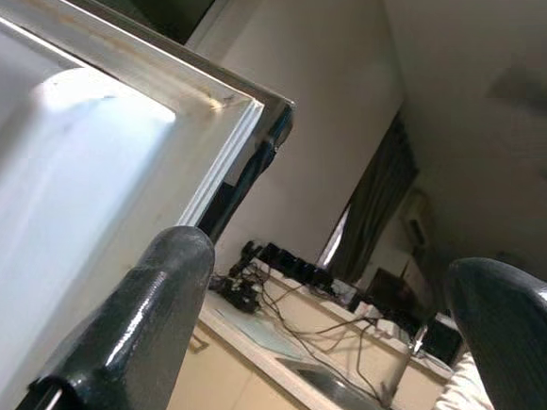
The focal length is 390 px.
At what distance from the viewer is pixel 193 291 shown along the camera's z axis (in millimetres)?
86

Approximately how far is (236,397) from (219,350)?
117 millimetres

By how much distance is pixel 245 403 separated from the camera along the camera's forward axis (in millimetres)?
918

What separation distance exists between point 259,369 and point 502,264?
0.931 meters

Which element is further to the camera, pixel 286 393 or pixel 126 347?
pixel 286 393

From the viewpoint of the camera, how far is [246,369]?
0.935 m

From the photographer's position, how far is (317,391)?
0.891 metres

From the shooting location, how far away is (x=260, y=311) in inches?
51.59

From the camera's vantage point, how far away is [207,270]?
0.096 meters

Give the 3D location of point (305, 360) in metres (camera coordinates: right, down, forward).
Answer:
(0.087, 0.430, 1.051)

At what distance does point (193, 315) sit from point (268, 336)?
1.072 metres

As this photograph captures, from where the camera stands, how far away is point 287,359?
3.211 ft

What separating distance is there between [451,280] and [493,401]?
28 mm

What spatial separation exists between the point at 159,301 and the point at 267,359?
3.021 feet

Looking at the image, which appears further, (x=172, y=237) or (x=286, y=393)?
(x=286, y=393)

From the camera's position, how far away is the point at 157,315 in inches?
2.67

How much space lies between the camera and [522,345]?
72 millimetres

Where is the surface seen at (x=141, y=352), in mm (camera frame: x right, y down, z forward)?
(-21, 24, 62)

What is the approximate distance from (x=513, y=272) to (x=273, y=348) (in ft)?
3.248

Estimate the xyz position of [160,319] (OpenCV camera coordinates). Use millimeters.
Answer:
(-20, 21, 69)

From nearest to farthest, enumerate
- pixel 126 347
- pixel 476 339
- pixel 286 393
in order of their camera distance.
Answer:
pixel 126 347
pixel 476 339
pixel 286 393

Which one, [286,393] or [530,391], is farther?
[286,393]

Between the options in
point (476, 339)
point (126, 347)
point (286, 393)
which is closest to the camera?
point (126, 347)
